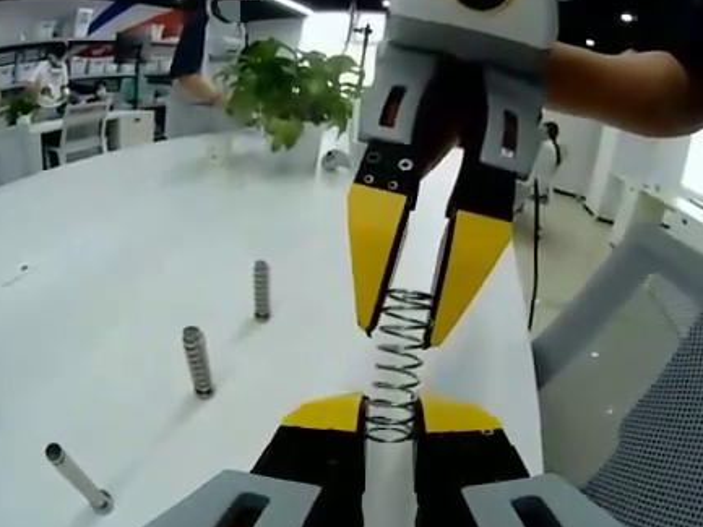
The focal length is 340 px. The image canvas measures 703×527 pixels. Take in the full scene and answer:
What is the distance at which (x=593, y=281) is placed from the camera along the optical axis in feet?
0.881

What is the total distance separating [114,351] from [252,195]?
446mm

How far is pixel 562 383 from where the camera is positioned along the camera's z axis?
0.897 ft

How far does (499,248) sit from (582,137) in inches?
217.57

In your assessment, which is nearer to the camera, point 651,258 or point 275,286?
point 651,258

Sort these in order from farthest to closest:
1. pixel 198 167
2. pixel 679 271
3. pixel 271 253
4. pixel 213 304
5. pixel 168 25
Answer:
pixel 168 25, pixel 198 167, pixel 271 253, pixel 213 304, pixel 679 271

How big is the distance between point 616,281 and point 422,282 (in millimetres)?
217

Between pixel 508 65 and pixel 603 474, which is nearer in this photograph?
pixel 508 65

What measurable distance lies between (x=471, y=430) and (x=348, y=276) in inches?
12.72

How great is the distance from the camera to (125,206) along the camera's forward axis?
51.5 cm

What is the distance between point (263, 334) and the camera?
0.951 ft

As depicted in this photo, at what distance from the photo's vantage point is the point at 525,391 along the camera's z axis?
242 millimetres

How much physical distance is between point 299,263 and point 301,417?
0.333 m

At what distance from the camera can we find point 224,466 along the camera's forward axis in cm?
17.3

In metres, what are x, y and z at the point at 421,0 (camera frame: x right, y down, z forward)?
(0.026, -0.111, 0.112)

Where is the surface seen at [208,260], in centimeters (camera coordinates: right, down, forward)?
(-17.4, -0.1, 39.2)

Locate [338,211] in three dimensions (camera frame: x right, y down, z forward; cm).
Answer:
(-2.3, -9.0, 59.5)

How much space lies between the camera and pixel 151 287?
32.5cm

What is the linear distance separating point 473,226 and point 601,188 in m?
4.989

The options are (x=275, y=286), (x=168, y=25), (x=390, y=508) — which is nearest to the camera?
(x=390, y=508)

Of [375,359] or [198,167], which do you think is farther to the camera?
[198,167]

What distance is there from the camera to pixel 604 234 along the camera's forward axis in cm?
339.0

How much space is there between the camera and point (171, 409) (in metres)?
0.202
